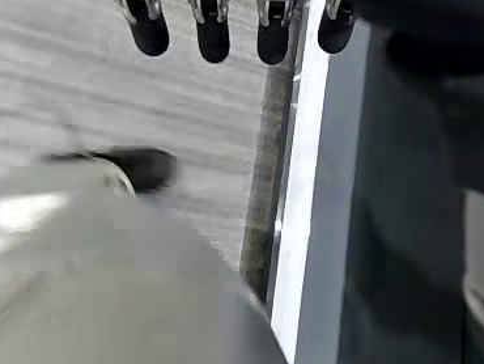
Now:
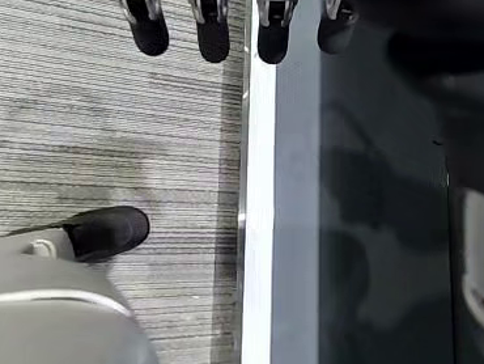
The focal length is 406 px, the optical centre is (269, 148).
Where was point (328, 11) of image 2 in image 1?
on the gripper
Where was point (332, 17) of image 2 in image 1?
on the gripper
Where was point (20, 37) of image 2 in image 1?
out of view
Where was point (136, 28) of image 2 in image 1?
on the gripper
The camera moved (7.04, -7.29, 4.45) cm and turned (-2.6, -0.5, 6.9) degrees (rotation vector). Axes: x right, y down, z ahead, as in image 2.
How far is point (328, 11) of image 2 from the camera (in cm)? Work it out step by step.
Match in image 1: it moves with the camera, so can't triangulate
Depth by eye: about 16.8 cm
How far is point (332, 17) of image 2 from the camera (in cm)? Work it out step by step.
Match in image 1: it moves with the camera, so can't triangulate
Depth by eye: about 17.0 cm
